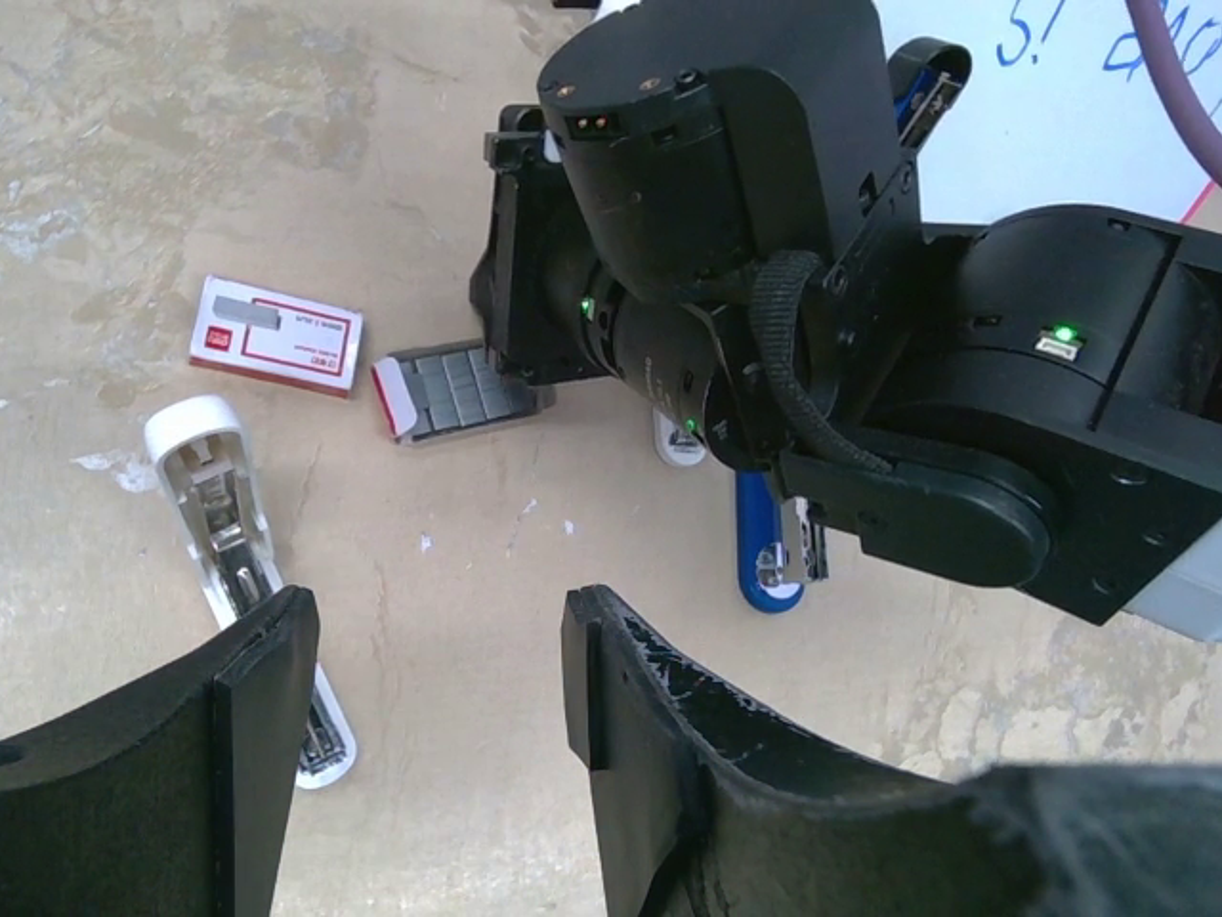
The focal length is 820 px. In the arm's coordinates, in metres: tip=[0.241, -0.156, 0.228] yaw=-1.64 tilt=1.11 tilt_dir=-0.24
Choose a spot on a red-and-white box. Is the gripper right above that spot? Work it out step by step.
Red-and-white box: at (281, 339)
Going straight down, the gripper lands at: (310, 644)
Error right in the picture ≈ -0.021 m
Error up in the picture ≈ 0.126 m
Picture right, in the arm's axes = (cos(yaw), sin(yaw)) = (cos(-1.64), sin(-1.64)) = (-0.069, -0.998)
Picture up, in the arm's axes = (-sin(yaw), cos(yaw)) = (0.998, -0.069)
Move = error right · picture right + error up · picture up = -0.021 · (-0.069, -0.998) + 0.126 · (0.998, -0.069) = (0.127, 0.012) m
New position = tip + move = (0.241, -0.156) + (0.127, 0.012) = (0.368, -0.144) m
Length of the move = √(0.127² + 0.012²) = 0.128 m
Lined up (within 0.02 m)? 0.128 ≥ 0.02, so no
